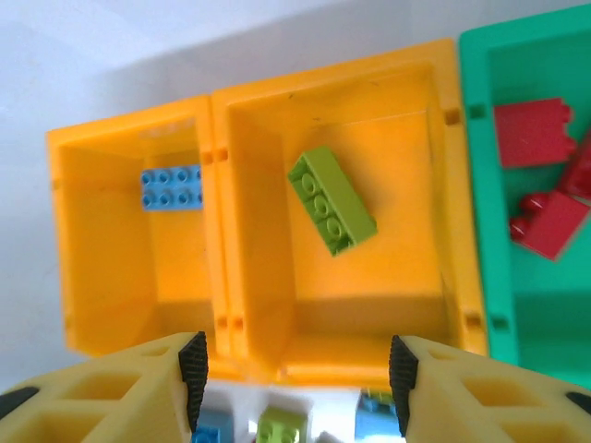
Question: Would it be wrong to deny that the blue brick at pixel x=169, y=188 is to the right of the red lego at pixel x=532, y=138, from the camera's perspective?
Answer: No

Question: Which way would a fan aimed from the blue brick at pixel x=169, y=188 at the red lego at pixel x=532, y=138 push the air, right or left as seen by the camera?
Answer: Right

